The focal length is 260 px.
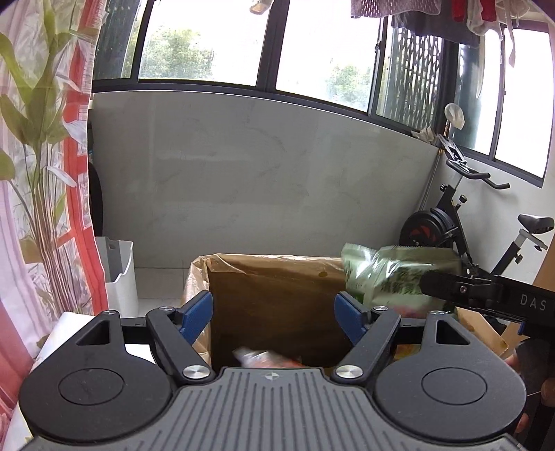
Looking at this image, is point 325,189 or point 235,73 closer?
point 235,73

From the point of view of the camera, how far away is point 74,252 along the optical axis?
1.577 ft

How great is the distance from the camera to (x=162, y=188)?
124.1 centimetres

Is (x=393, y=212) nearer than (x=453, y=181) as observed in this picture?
No

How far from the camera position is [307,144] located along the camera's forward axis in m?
1.359

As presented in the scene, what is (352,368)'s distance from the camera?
0.197 feet

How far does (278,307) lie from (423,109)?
7.091 ft

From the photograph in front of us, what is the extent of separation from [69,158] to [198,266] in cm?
46.5

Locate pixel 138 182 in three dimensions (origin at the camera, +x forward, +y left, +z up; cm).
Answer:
(118.4, 68.7, 26.8)

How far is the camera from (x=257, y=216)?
1466 millimetres

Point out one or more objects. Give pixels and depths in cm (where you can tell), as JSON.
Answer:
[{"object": "exercise bike", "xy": [454, 221], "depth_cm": 131.4}, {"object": "green chip bag", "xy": [388, 273]}, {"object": "grey wall", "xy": [260, 166], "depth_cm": 134.2}, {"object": "brown paper bag", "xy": [277, 295], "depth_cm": 29.3}]

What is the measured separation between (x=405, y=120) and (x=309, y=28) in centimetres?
99.6

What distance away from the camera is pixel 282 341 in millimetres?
317

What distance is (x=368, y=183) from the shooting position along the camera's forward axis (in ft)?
5.208

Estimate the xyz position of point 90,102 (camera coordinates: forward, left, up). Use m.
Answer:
(0.886, 0.862, 0.626)

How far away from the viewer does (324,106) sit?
1.386 m

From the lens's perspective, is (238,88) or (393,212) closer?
(238,88)

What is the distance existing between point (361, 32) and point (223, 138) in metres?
1.194
